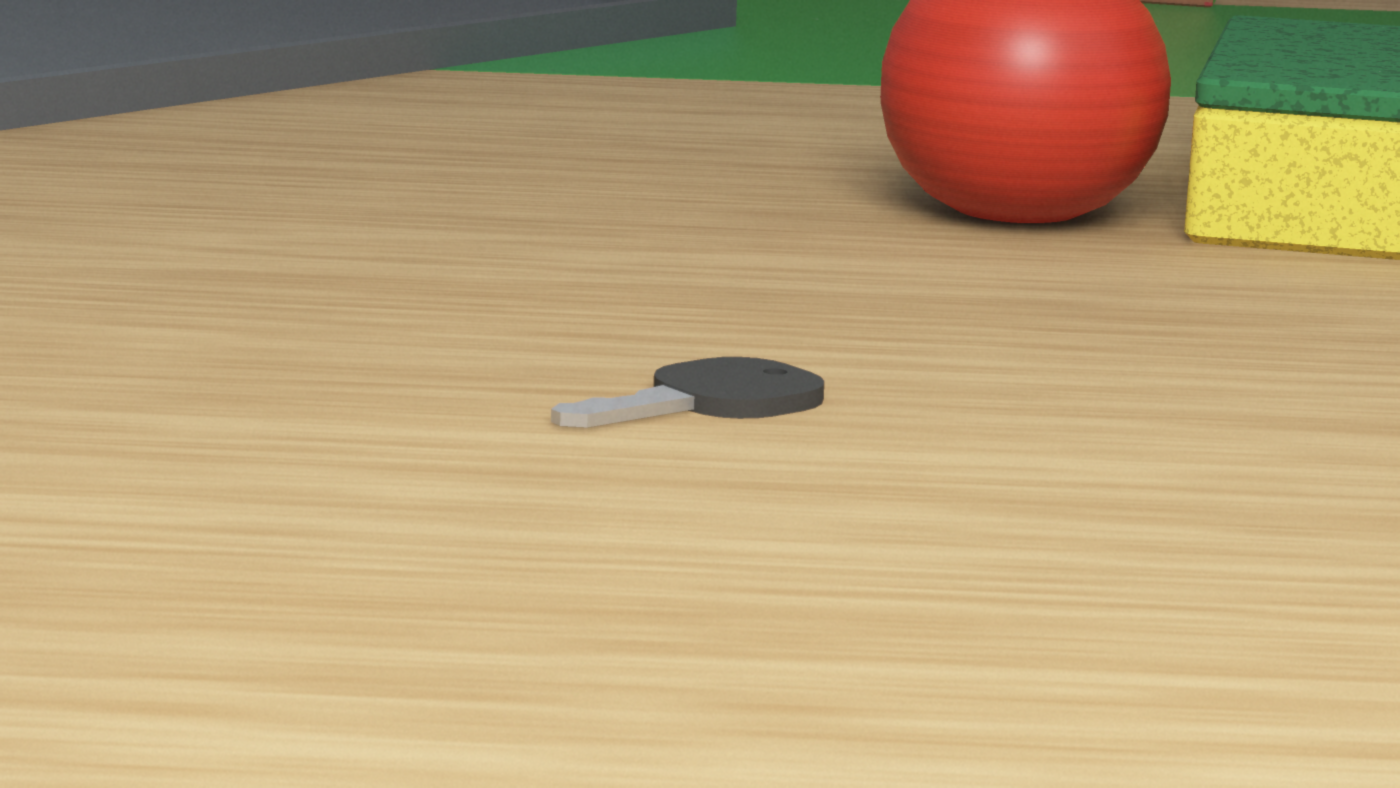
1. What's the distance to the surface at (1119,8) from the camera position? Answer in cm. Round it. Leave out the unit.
59
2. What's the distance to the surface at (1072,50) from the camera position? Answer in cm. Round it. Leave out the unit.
58
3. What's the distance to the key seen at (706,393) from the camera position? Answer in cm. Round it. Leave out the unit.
45
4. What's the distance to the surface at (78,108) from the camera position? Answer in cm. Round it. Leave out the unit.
68
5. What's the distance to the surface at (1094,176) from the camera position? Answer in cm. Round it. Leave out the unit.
59
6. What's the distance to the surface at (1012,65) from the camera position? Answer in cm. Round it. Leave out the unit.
58
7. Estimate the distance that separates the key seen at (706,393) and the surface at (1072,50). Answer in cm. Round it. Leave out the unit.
16
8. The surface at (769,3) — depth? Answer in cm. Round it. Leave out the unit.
94
